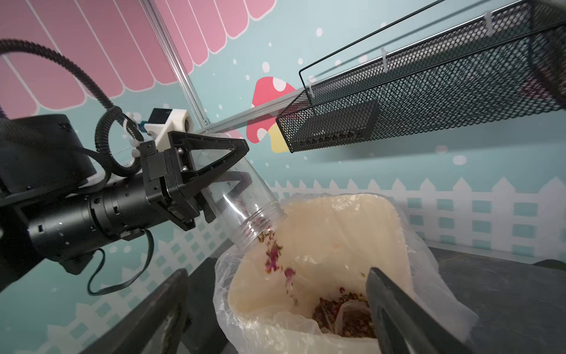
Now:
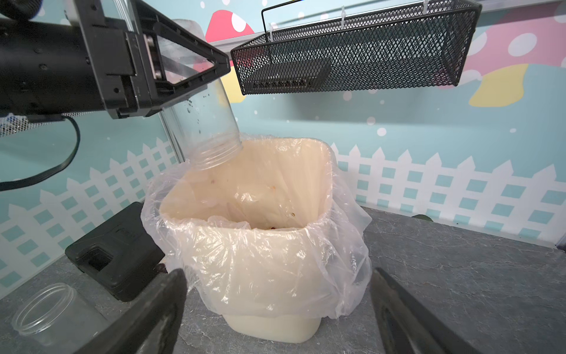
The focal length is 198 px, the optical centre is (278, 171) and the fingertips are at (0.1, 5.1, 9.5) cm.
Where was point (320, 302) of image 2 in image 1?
out of view
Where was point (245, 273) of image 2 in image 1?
out of view
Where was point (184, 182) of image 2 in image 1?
[247, 262]
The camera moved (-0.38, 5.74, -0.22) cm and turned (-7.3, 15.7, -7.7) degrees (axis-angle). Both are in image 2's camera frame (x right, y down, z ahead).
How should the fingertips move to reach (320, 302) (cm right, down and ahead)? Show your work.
Same point in image 1: out of view, so can't triangulate
Estimated depth: about 17.6 cm
Right of the camera: about 3.7 cm
Down from the camera: about 10.9 cm
From the fingertips = (right, down, depth) - fingertips = (3.7, 10.9, 17.6) - (0.1, 5.1, 9.5) = (3.6, 5.8, 8.1) cm
Would the fingertips close on that exact spot? no
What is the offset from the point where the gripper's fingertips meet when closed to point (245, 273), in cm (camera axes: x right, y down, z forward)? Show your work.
Same point in image 1: out of view, so can't triangulate
Estimated depth: about 17.7 cm
Right of the camera: about -3.0 cm
Down from the camera: about 8.5 cm
From the fingertips = (right, down, depth) - fingertips = (-3.0, 8.5, 17.7) - (0.1, 5.1, 9.5) = (-3.1, 3.4, 8.2) cm
Would the fingertips close on that exact spot? no
